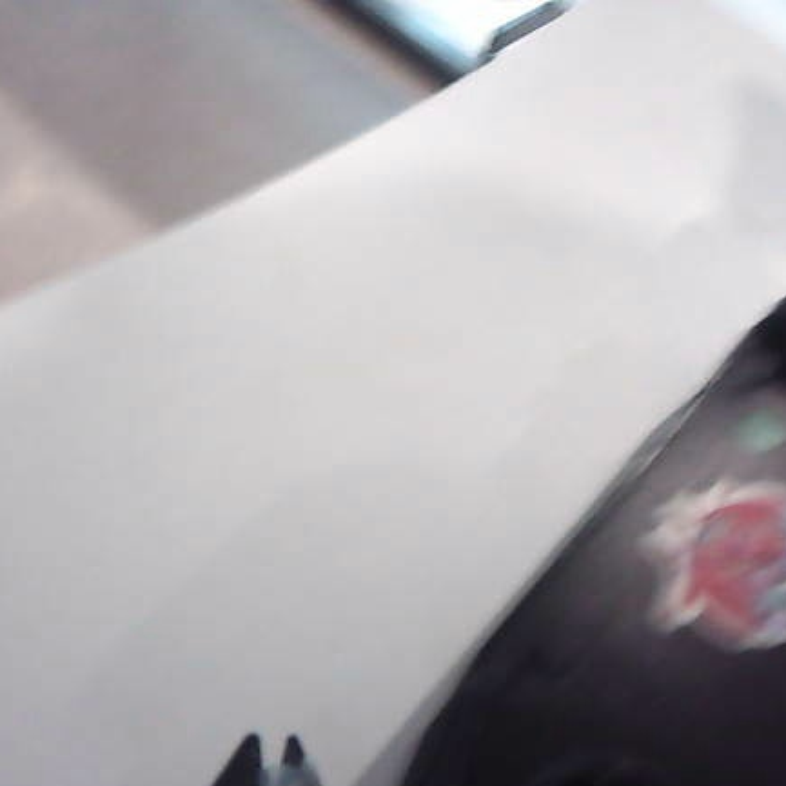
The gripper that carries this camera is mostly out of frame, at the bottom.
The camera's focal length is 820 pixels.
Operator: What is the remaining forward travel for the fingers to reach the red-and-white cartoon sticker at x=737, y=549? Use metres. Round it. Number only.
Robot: 0.08
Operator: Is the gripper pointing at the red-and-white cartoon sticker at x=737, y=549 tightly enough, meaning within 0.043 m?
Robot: No.
